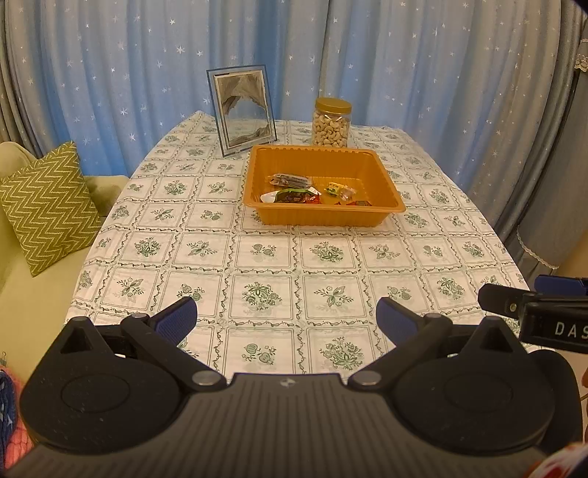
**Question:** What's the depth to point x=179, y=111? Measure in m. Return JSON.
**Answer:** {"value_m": 0.882}

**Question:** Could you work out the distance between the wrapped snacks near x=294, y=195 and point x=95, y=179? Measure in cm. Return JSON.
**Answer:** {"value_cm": 89.0}

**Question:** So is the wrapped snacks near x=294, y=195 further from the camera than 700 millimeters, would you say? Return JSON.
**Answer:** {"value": false}

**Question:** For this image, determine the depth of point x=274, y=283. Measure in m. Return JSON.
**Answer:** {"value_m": 0.384}

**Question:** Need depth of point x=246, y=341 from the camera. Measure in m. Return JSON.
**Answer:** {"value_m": 0.315}

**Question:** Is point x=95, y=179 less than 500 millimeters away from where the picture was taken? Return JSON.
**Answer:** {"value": false}

